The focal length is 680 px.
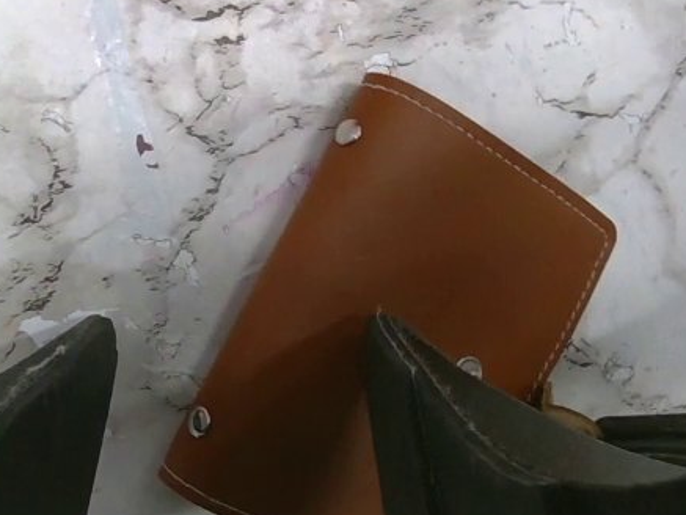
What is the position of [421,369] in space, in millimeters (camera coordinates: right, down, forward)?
(12, 18, 110)

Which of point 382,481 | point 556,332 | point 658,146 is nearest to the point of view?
point 382,481

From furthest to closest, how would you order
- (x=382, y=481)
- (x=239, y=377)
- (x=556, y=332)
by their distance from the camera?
(x=556, y=332)
(x=239, y=377)
(x=382, y=481)

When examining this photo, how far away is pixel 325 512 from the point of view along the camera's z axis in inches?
6.35

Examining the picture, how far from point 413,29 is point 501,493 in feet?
0.43

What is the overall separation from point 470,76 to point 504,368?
0.07m

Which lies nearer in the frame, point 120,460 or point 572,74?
point 120,460

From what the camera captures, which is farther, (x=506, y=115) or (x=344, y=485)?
(x=506, y=115)

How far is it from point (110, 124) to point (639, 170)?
0.15 m

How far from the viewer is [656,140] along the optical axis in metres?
0.21

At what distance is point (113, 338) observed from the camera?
0.466 ft

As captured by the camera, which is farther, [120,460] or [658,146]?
[658,146]

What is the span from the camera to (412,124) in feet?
0.51

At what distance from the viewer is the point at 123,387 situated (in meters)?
0.15

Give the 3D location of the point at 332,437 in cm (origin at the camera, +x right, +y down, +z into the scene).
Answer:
(-0.3, 4.2, 16.0)

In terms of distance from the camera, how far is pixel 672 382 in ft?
0.73

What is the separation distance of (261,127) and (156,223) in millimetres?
33

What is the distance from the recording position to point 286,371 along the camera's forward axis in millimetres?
155

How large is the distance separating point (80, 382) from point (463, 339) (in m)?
0.09

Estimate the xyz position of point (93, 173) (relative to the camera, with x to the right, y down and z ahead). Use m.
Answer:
(-0.054, -0.018, 0.143)

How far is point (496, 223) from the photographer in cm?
16.6

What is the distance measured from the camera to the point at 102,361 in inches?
5.19

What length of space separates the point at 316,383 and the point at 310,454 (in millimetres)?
17
